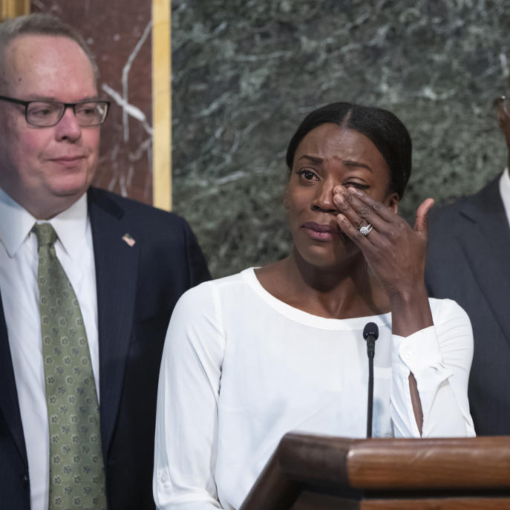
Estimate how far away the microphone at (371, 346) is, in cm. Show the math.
Edges: (371, 322), (371, 437)
Actual size across the line of sight ≈ 24.5 cm
Apparent size = 437 − 322 = 115 px
Focal length ≈ 1860 px
Distance = focal length × actual size ÷ apparent size = 1860 × 24.5 ÷ 115 = 396.3 cm
